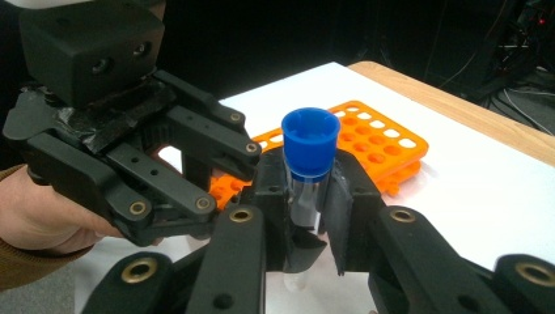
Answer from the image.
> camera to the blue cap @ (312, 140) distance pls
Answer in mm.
66 mm
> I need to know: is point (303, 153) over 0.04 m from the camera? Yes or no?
yes
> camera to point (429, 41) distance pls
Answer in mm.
1388 mm
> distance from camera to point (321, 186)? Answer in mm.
81 mm
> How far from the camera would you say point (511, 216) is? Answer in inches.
11.1 in
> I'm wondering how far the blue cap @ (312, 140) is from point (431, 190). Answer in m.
0.301 m
